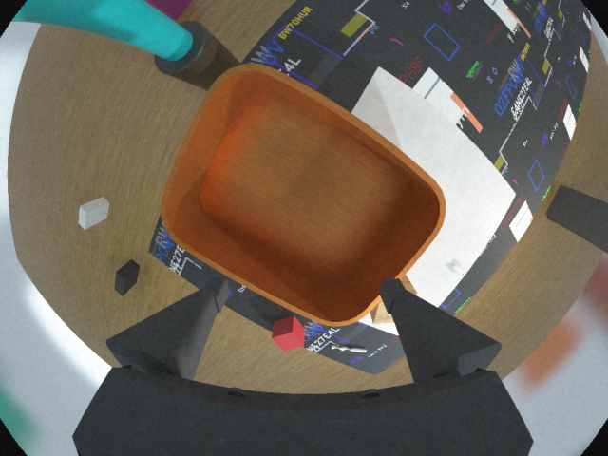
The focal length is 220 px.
If I drew a straight line from the block at (288, 333) to the plug at (458, 269), how long would it be? Use centimetres. 31.1
From where this photo was taken, how far away is the block at (288, 333)? Use centimetres. 33.7
How far is the spot at (211, 271) from me, looking through this camera? Use centimetres. 34.7
